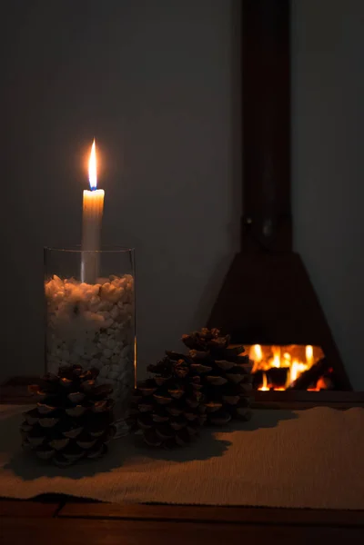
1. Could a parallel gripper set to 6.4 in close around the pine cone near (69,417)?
yes
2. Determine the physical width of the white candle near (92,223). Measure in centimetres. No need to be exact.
2 cm
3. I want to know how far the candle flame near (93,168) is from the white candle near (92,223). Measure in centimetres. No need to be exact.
9 cm
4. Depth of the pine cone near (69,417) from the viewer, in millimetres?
924 mm
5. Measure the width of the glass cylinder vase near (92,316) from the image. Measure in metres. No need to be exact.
0.09 m
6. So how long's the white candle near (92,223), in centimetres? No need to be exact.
15 cm
